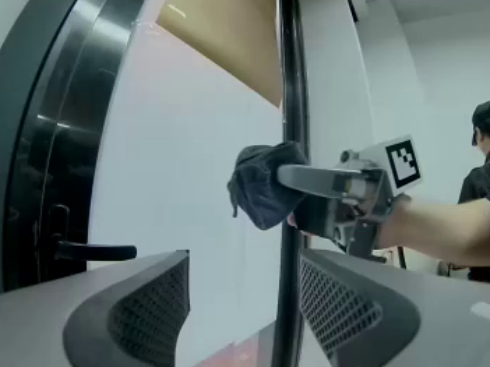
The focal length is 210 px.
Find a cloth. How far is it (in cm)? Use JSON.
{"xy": [265, 186], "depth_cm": 23.2}
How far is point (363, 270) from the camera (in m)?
0.06
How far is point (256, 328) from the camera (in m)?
0.58
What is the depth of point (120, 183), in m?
0.35
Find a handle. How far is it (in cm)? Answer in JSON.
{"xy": [95, 250], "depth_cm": 23.2}
